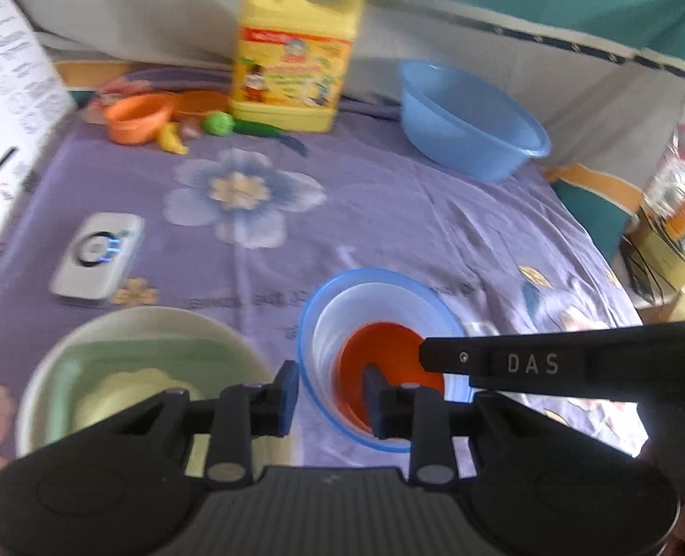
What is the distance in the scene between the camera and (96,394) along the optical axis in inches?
7.22

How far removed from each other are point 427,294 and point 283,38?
36.7 cm

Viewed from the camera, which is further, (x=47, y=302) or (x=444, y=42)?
(x=444, y=42)

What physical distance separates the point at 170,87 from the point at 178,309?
42.5 cm

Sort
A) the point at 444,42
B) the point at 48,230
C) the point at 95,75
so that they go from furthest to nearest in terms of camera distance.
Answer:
the point at 444,42
the point at 95,75
the point at 48,230

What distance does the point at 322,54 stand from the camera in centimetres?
39.1

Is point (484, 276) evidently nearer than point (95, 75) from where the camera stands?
Yes

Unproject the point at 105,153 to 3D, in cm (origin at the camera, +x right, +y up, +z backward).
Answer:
(-29.8, 16.0, -35.8)

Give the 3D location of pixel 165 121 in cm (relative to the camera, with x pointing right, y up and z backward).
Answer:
(-23.4, 21.1, -40.2)

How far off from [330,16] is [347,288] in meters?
0.371

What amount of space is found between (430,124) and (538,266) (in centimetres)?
24.2

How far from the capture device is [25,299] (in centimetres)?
21.7

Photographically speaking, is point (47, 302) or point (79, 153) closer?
point (47, 302)

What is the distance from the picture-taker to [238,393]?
3.64 inches

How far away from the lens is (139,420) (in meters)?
0.076

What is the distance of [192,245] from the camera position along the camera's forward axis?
0.988ft

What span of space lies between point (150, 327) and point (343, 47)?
40.0 centimetres

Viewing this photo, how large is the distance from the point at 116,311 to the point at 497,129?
0.659 metres

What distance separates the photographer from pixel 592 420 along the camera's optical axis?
0.272m

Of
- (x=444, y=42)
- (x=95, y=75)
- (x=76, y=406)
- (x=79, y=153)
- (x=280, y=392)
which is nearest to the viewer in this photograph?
(x=280, y=392)

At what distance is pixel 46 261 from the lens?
245mm

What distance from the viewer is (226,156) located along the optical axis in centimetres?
40.1

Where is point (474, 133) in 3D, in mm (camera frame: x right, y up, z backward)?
(171, 186, -410)
